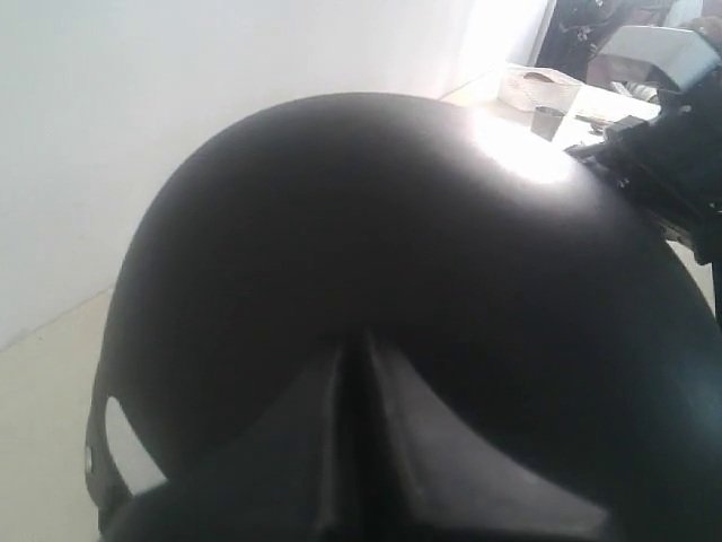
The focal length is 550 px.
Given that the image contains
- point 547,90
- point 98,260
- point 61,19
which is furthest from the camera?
point 547,90

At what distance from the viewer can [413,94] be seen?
1.344 meters

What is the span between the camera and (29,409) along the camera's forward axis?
1.757 ft

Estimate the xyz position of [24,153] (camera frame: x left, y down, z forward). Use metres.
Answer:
(0.305, -0.085, 0.511)

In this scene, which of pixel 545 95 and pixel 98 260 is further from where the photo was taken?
pixel 545 95

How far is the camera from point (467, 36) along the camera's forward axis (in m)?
1.546

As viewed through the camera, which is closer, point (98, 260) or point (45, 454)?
point (45, 454)

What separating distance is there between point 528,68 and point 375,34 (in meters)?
0.918

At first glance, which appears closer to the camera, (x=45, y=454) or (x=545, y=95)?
(x=45, y=454)

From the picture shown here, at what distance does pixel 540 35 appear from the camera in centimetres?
240.6

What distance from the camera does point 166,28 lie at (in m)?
0.595

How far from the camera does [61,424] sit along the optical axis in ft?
1.727

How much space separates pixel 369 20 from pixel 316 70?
6.90 inches

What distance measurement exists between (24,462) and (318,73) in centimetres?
67.2

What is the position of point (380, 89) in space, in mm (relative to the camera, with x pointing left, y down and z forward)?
(-45, -327, 1163)

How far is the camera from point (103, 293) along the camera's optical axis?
678 millimetres

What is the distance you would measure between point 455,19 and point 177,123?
0.957 meters

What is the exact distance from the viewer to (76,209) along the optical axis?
1.938ft

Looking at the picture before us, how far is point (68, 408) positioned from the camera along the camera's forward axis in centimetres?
54.1

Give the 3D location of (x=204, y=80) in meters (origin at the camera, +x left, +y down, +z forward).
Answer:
(0.188, -0.202, 0.681)

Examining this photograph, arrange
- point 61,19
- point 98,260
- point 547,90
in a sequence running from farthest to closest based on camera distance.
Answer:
point 547,90, point 98,260, point 61,19

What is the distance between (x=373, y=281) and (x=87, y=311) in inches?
23.88

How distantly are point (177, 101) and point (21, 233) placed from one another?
22.3 cm
